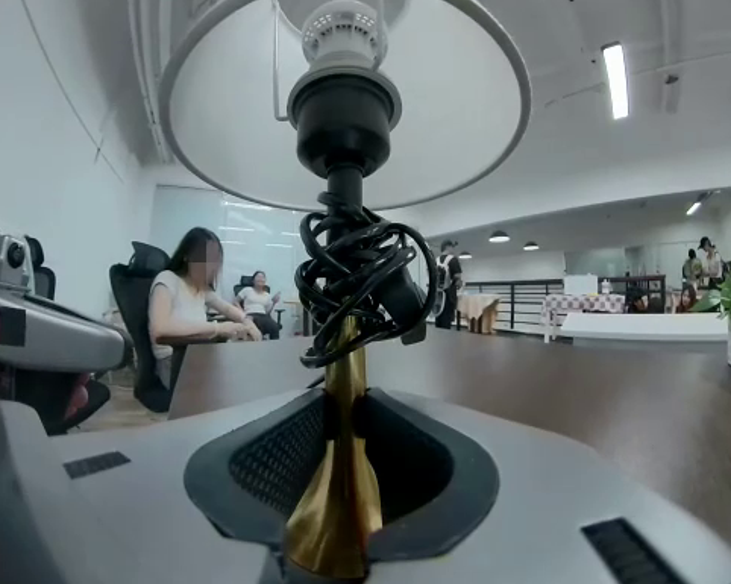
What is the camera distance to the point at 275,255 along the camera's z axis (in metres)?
3.149

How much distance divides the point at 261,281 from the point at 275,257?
16.21 inches

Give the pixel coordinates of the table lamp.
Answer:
(340, 85)

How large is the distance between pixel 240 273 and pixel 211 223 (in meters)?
0.797

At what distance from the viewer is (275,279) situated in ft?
10.353

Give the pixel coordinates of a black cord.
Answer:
(357,275)

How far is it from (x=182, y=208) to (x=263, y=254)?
127.8 cm

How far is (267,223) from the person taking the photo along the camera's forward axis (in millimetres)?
3067

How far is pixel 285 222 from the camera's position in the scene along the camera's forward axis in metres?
3.218

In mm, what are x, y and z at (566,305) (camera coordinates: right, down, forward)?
(2276, 191, 2150)

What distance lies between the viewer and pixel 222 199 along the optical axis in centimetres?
268.3

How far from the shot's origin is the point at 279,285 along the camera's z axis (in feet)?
10.473

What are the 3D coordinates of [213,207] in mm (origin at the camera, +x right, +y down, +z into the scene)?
(-2073, -1134, 2624)

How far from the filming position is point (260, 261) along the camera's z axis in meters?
3.036

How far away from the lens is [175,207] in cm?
234.0
